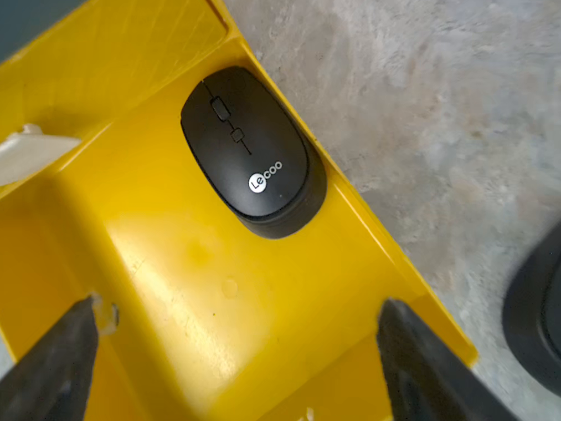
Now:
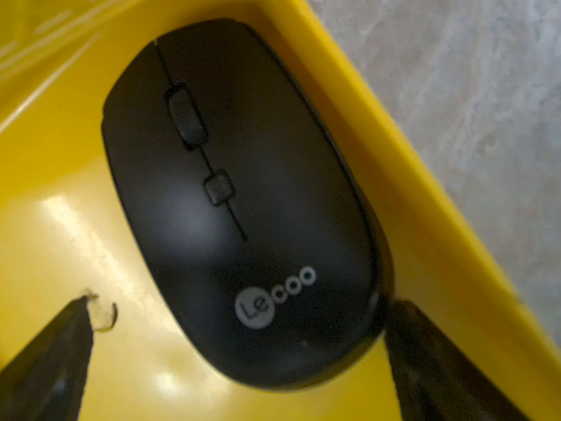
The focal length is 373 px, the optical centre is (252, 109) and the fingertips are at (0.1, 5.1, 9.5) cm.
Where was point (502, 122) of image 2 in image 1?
[368, 79]
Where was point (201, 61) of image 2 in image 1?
[225, 85]
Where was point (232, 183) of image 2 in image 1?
[243, 132]
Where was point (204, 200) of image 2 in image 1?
[232, 141]
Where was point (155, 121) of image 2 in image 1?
[207, 113]
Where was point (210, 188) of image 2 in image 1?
[234, 136]
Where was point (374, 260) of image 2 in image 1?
[307, 155]
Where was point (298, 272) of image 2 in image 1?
[274, 164]
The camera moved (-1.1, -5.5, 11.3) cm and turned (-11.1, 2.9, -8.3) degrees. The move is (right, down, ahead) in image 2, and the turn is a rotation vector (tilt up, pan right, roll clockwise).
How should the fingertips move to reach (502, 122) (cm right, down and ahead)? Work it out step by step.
In image 1: (368, 79)
Lens distortion: small
Corrected for the turn = (368, 79) rotated by (11.1, -2.9, 8.3) degrees = (359, 22)
Shift in x = 359 − 502 = -143 px
Pixels from centre = 359 − 252 = 107 px
Depth = (focal length × move right − pixels from centre × move ahead) / shift = (373 × (-1.1) − 107 × 11.3) / (-143) = (-410.3 − 1209.1) / (-143) = -1619.4 / (-143) = 11.3 cm
Right of the camera = (x − centre x) × depth / focal length = (502 − 252) × 11.3 / 373 = 7.6 cm
Down from the camera = (y − centre y) × depth / focal length = (122 − 109) × 11.3 / 373 = 0.4 cm
From the fingertips = (right, down, depth) − fingertips = (7.6, 0.4, 11.3) − (0.1, 5.1, 9.5) = (7.5, -4.7, 1.8) cm
If I closed now, would that point be between the fingertips? no
